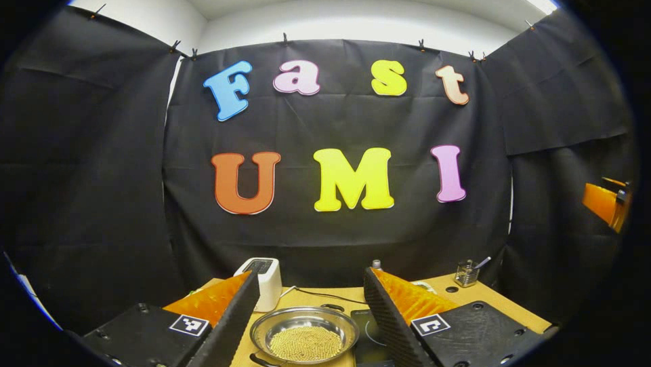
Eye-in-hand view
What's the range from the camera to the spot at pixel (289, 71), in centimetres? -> Around 96.1 cm.
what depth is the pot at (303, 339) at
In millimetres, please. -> Around 432 mm.
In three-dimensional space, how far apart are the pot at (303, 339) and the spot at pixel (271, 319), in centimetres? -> Around 10.9 cm.
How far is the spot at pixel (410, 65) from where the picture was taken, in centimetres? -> Around 100.0 cm.
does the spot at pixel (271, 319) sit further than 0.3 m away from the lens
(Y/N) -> Y.
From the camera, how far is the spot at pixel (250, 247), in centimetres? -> Around 86.2 cm.
